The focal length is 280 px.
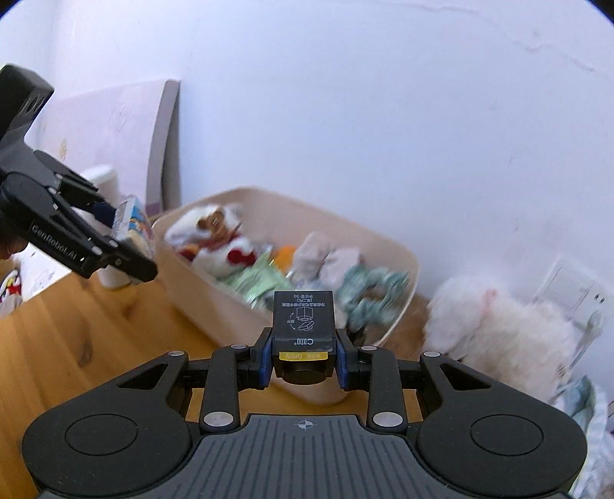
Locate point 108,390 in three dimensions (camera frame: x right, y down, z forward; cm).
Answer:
(-5.2, 3.2, 5.8)

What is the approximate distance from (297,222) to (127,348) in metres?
0.29

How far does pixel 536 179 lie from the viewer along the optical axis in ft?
0.91

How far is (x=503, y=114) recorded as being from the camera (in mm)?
263

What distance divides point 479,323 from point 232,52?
579 mm

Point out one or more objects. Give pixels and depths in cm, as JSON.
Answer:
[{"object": "black box", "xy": [303, 326], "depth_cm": 12.1}]

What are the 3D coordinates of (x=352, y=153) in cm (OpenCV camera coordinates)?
(7.1, -17.5, 40.1)

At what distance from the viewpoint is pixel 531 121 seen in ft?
0.81

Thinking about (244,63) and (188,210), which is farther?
(244,63)

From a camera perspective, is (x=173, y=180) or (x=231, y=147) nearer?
(x=231, y=147)

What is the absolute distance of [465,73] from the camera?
26.2 cm

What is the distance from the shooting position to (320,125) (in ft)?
1.32

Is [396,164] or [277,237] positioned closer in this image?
[396,164]

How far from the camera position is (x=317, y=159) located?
434 millimetres

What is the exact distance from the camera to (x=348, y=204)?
1.459 ft

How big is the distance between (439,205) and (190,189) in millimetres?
516

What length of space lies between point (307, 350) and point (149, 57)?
745 mm

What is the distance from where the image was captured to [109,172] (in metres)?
0.28
